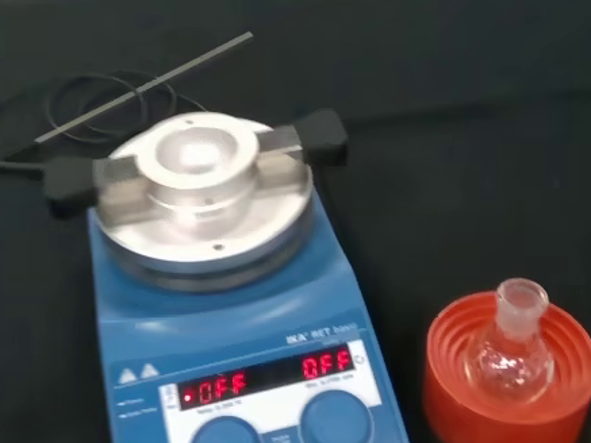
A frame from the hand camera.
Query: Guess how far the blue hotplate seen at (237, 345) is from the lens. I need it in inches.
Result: 19.0in
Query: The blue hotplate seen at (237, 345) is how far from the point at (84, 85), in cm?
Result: 40.1cm
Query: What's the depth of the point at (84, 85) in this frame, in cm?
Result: 78.5cm
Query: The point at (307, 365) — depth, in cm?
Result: 47.7cm
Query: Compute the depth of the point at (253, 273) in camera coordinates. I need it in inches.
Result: 19.9in
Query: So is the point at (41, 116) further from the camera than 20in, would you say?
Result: Yes
